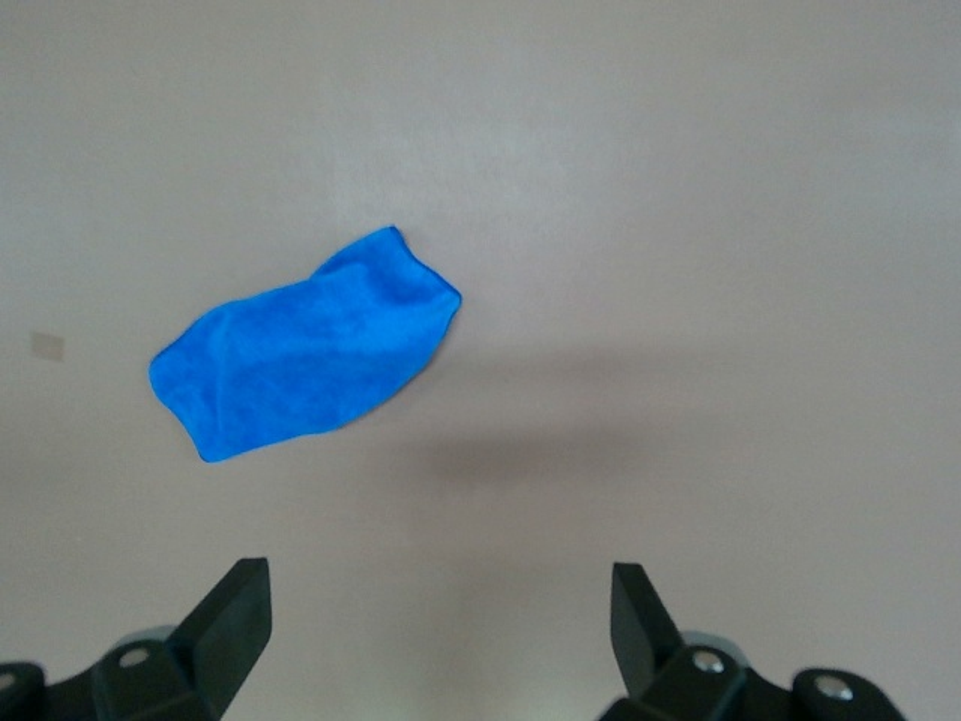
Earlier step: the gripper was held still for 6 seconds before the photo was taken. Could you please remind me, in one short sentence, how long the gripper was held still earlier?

The gripper was held still for 6 seconds.

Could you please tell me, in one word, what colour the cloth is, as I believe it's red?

Blue

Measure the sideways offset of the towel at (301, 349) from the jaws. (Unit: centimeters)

15.3 left

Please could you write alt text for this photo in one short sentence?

A soft piece of fabric lies on a plain, pale surface in front of a robot gripper.

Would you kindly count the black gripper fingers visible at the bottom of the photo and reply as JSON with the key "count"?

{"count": 2}

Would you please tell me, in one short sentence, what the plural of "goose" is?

The plural of "goose" is "geese".

